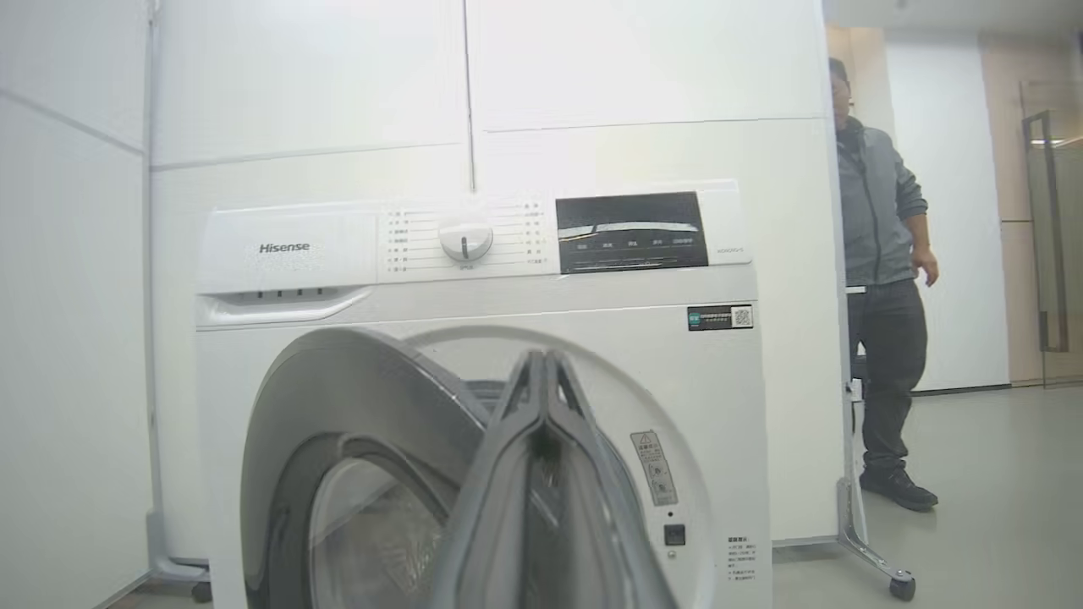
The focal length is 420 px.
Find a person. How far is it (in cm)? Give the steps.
Location: (880, 255)
Endpoints: (881, 130), (907, 508)
Span in the image = √((907 - 881)² + (508 - 130)²) = 379 px
Physical span ≈ 123.7 cm
Distance = focal length × physical span / span in the image = 420 × 123.7 / 379 = 137.1 cm
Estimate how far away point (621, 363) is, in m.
0.39
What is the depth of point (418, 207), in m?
0.41
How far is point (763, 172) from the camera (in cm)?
102.7
